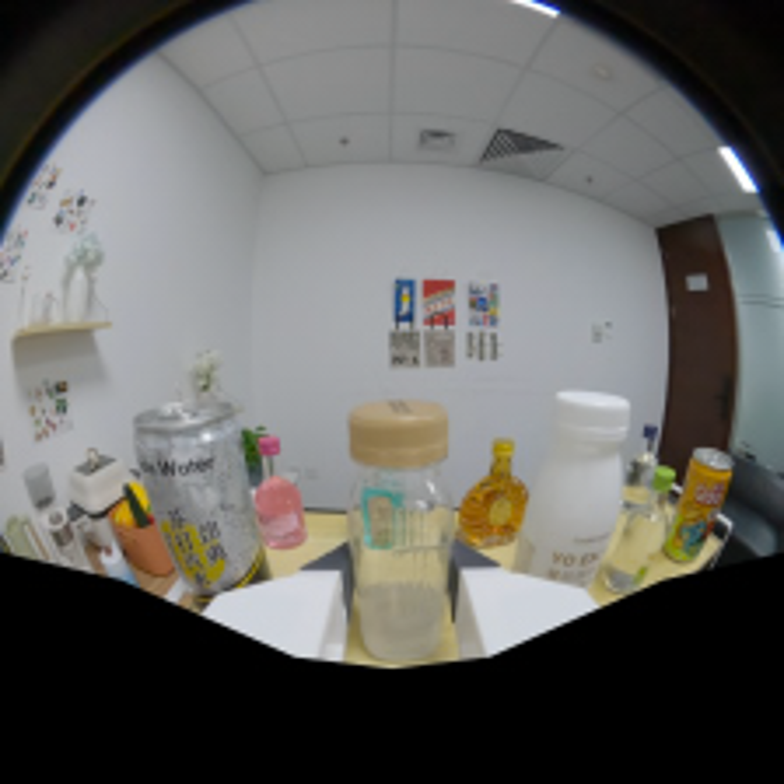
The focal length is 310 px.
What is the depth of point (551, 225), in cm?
177.6
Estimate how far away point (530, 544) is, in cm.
12.8
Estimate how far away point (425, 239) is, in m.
1.795
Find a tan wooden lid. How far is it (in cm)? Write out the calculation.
Location: (386, 435)
Edge pixels: (351, 434), (446, 434)
Span in the image = 446 - 351 = 95 px
Physical span ≈ 2.9 cm
Depth = focal length · physical span / span in the image = 310 · 2.9 / 95 = 9.5 cm
